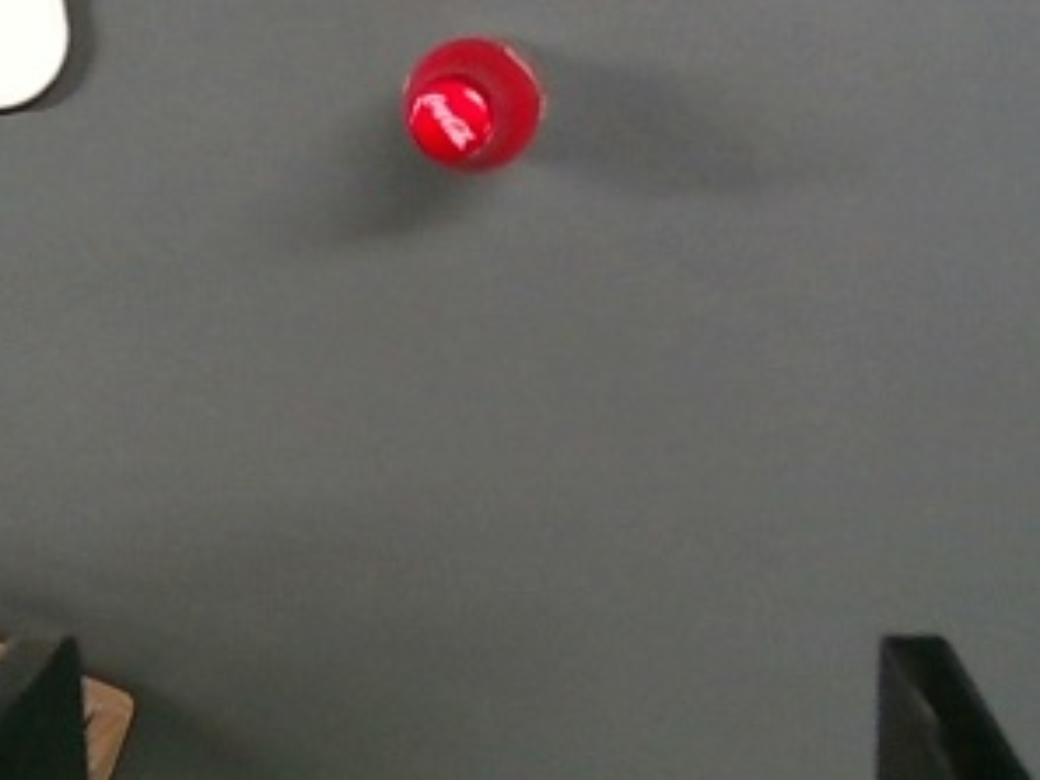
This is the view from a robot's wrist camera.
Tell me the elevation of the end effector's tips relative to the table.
around 0.481 m
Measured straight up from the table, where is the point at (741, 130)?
around 0.000 m
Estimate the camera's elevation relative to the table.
around 0.629 m
